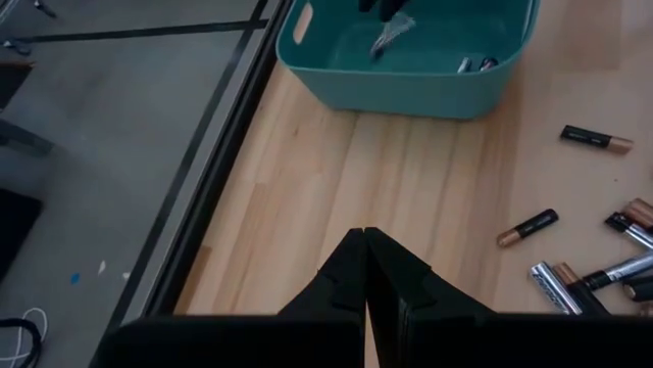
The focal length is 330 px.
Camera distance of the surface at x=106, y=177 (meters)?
Looks like 1.758 meters.
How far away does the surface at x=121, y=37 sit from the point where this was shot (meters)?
Looks like 2.305 meters.
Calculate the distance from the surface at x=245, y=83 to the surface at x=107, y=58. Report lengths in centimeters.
Estimated: 247.5 centimeters.
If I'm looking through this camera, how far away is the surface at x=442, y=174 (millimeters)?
The camera is 281 millimeters from the surface at x=442, y=174.
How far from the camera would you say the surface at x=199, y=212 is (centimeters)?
33.7 centimeters, roughly.
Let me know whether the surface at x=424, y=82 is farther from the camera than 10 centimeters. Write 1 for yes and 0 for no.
1
